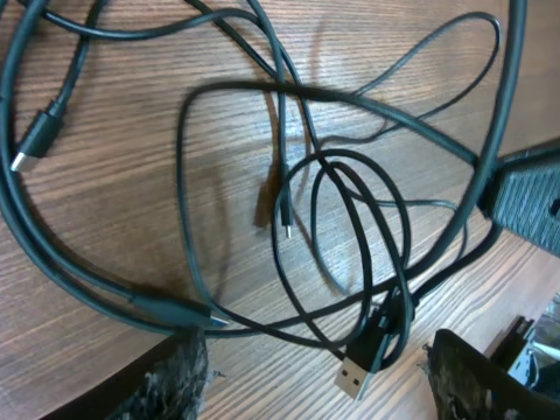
To get my fingers lined up with the small plug @ <41, 133>, which way and how far do I move sideways?

Roughly 9.8cm to the left for the small plug @ <41, 133>.

How far does the hand need to go straight ahead to be even with the small plug @ <41, 133>?

5.8cm.

How far should the fingers shift up or down, in the wrist frame, to be in line with the small plug @ <41, 133>?

Go 3.9cm up.

